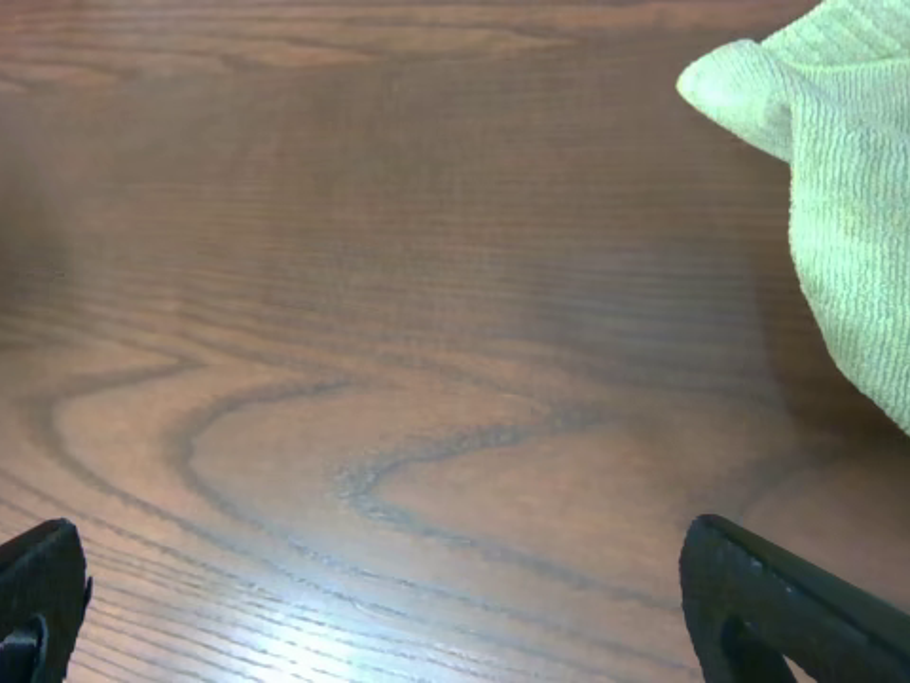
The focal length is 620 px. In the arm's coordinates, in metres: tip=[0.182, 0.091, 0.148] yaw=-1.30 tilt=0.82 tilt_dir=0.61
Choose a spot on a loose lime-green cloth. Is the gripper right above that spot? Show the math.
Loose lime-green cloth: pixel (893, 228)
Going straight down, the gripper lands at: (513, 557)
Gap right in the image ~ 0.125 m
Gap up in the image ~ 0.093 m
Image right, in the arm's axes = (cos(yaw), sin(yaw)) = (cos(-1.30), sin(-1.30)) = (0.267, -0.964)
Image up, in the arm's axes = (-sin(yaw), cos(yaw)) = (0.964, 0.267)
Move = gap right * image right + gap up * image up = 0.125 * (0.267, -0.964) + 0.093 * (0.964, 0.267) = (0.123, -0.096) m
New position = tip + move = (0.182, 0.091) + (0.123, -0.096) = (0.305, -0.005) m
Length of the move = sqrt(0.123**2 + (-0.096)**2) = 0.156 m
Lined up (within 0.02 m)? 0.156 >= 0.02, so no
